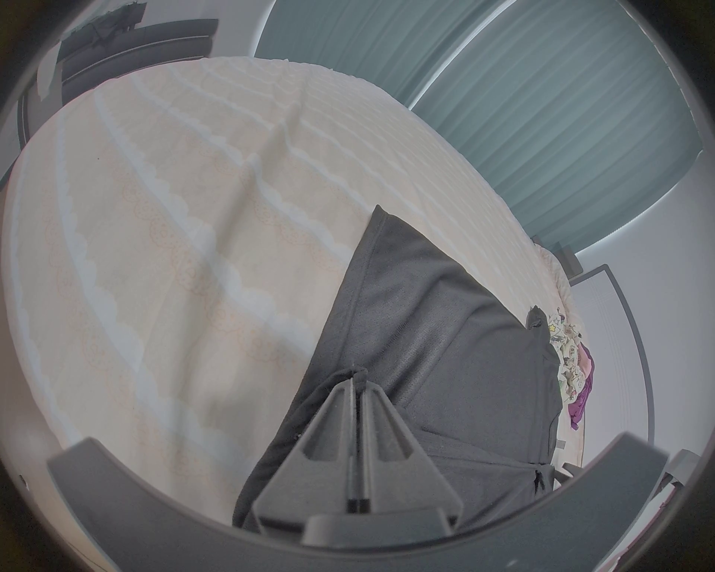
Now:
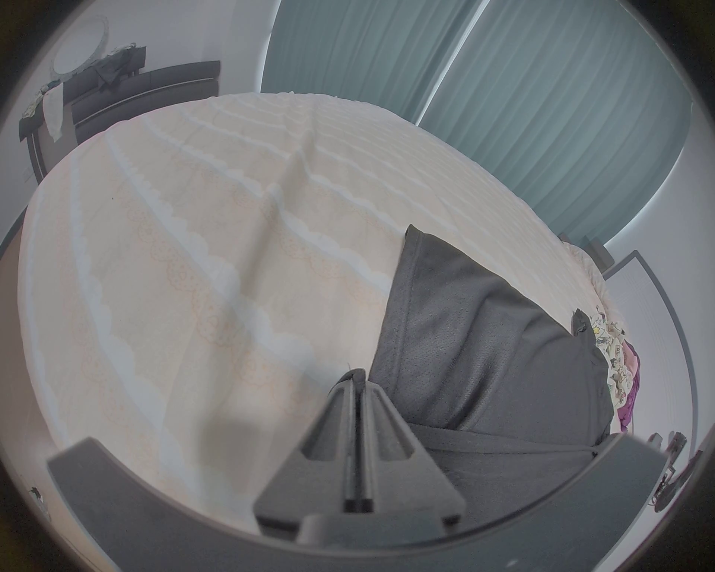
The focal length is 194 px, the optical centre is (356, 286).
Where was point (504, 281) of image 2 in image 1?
[460, 267]
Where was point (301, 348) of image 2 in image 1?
[265, 302]
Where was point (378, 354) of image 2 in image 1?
[332, 314]
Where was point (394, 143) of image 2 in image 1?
[380, 125]
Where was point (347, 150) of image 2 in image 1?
[331, 126]
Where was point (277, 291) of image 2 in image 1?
[248, 252]
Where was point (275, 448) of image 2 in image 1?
[237, 386]
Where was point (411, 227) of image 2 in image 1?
[378, 207]
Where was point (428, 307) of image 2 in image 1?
[382, 279]
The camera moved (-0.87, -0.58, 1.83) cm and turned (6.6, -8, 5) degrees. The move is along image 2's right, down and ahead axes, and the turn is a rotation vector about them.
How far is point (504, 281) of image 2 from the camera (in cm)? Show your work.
Same point in image 1: (460, 267)
Lens distortion: too large to triangulate
Depth ≈ 18.5 cm
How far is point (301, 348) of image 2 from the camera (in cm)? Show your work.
Same point in image 1: (265, 302)
Lens distortion: small
Corrected for the turn = (265, 302) rotated by (-6.6, 8, -5) degrees = (297, 330)
Shift in y = 330 - 348 = -18 px
Pixels from centre = 330 - 286 = 44 px
Depth = (focal length · move down - pixels from centre · move ahead) / shift = (194 · (-0.58) - 44 · 1.83) / (-18) = (-112.52 - 80.52) / (-18) = -193.04 / (-18) = 10.7 cm
